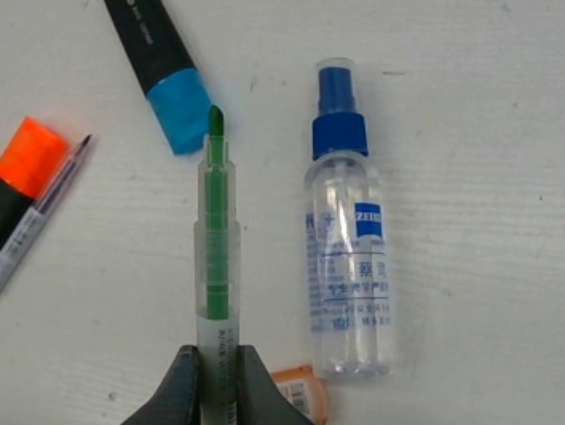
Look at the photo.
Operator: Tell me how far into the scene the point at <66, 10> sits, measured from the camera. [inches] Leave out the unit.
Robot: 12.7
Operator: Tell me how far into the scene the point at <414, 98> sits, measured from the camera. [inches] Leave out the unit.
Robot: 11.1
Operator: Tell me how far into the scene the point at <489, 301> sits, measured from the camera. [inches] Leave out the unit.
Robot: 10.2
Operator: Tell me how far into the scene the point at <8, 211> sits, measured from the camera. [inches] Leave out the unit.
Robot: 11.6
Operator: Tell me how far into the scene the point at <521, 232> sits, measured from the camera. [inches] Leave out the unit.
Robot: 10.4
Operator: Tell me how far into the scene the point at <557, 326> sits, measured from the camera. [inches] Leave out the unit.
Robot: 10.0
